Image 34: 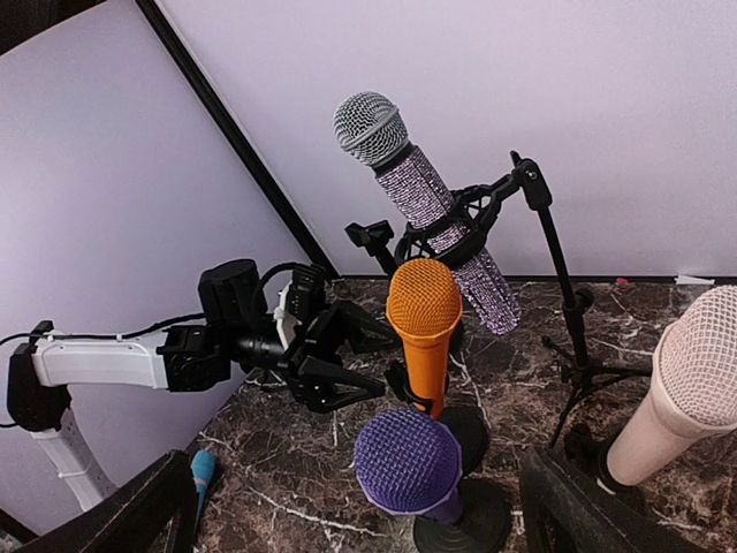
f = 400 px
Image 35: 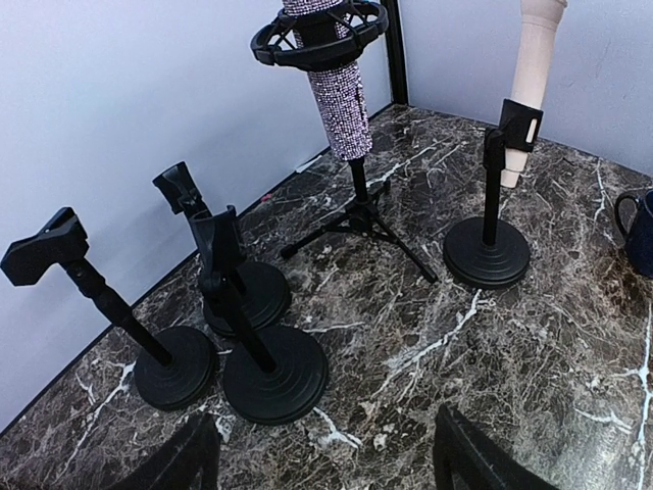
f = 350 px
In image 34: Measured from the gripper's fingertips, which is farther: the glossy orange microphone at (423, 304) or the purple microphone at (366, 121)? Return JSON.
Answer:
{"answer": "purple microphone"}
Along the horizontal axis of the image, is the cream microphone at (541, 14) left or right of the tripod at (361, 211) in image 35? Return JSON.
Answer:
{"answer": "right"}
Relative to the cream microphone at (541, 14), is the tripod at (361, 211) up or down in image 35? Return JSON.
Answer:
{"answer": "down"}
